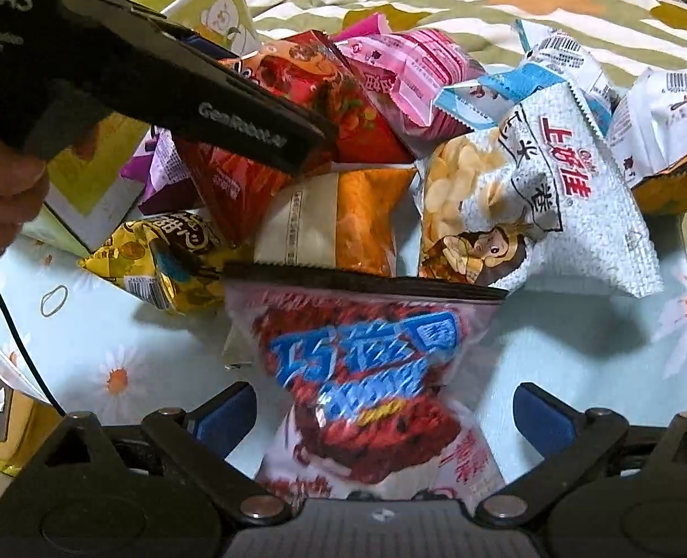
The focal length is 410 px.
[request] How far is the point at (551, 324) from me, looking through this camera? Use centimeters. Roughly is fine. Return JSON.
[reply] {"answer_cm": 19}
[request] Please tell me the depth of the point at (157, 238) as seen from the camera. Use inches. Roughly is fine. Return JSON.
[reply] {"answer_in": 8}
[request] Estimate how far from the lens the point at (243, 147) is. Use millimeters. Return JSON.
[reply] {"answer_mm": 126}
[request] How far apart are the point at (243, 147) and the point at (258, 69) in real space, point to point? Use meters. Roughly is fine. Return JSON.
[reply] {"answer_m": 0.08}
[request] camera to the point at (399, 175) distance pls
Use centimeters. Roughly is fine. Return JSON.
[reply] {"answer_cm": 22}
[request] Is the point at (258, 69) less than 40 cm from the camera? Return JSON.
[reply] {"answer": true}
